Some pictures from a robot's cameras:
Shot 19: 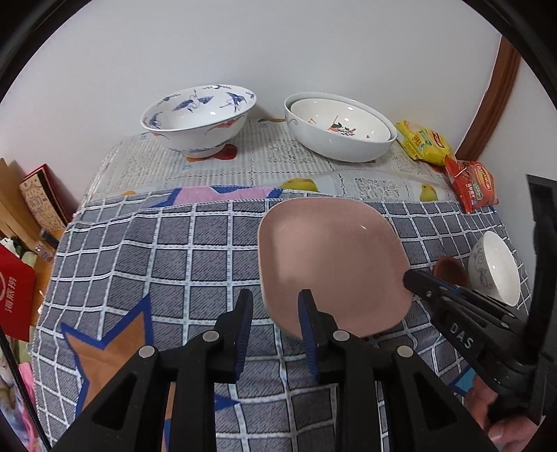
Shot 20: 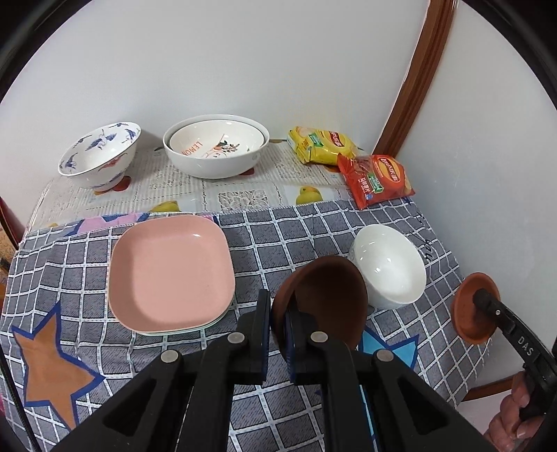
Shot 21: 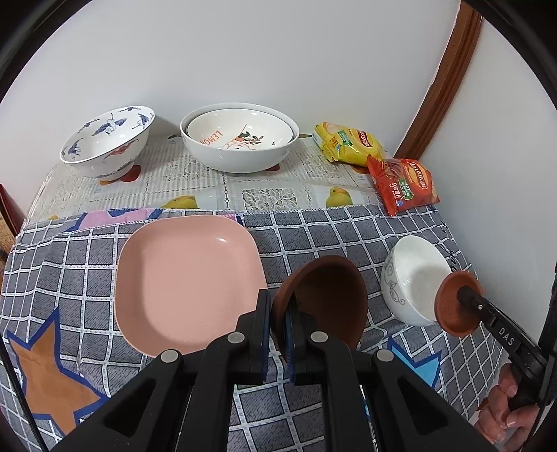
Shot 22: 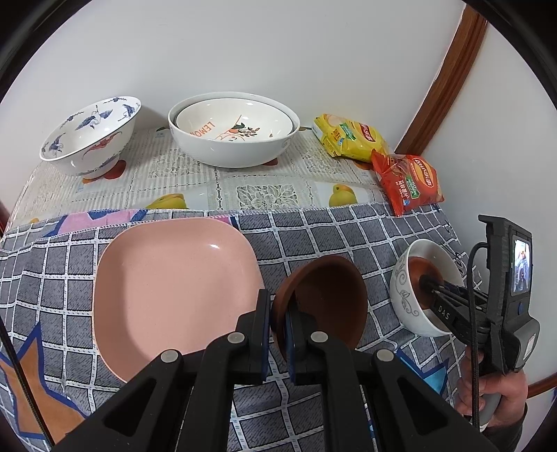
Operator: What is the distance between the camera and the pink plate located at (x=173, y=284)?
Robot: Maybe 0.173 m.
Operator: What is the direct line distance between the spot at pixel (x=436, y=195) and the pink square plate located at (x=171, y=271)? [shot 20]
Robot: The distance is about 0.665 m.
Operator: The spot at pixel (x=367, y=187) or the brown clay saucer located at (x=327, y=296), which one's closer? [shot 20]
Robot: Closer: the brown clay saucer located at (x=327, y=296)
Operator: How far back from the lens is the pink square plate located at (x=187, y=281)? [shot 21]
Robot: Somewhere near 0.202 m.
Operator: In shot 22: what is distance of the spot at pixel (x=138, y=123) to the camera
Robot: The spot at pixel (x=138, y=123) sits about 0.298 m away.
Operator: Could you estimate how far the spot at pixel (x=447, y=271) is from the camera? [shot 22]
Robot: 0.220 m.
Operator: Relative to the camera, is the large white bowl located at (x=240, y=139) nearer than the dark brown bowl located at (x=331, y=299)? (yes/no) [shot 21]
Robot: no
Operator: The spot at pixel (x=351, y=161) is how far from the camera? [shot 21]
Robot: The spot at pixel (x=351, y=161) sits about 0.397 m away.
